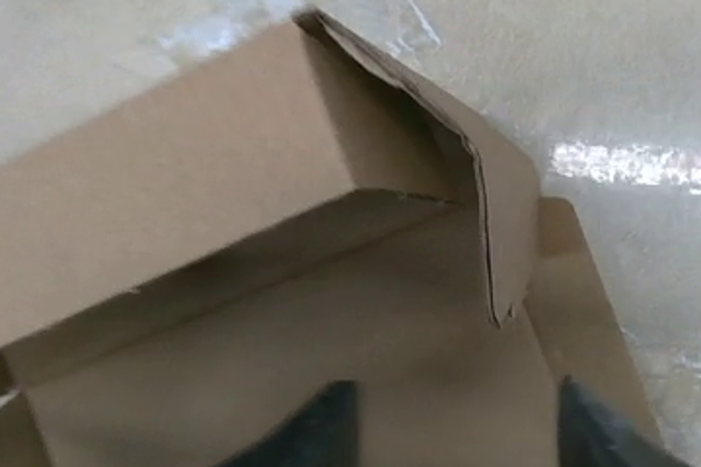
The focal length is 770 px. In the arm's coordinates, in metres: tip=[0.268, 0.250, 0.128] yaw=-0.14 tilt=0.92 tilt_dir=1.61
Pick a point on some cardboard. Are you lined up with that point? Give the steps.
Cardboard: pixel (129, 253)
Going straight down, the gripper lands at: (532, 366)
Offset right in the image: about -0.043 m
Offset up in the image: about 0.026 m
Image right, in the arm's axes = (cos(yaw), sin(yaw)) = (cos(-0.14), sin(-0.14)) = (0.990, -0.140)
Image up, in the arm's axes = (-sin(yaw), cos(yaw)) = (0.140, 0.990)
Move = offset right * image right + offset up * image up = -0.043 * (0.990, -0.140) + 0.026 * (0.140, 0.990) = (-0.039, 0.032) m
Goal = tip + move = (0.268, 0.250) + (-0.039, 0.032) = (0.229, 0.282) m
Length of the move = sqrt((-0.039)^2 + 0.032^2) = 0.050 m
Lined up (within 0.02 m)? 0.050 >= 0.02, so no
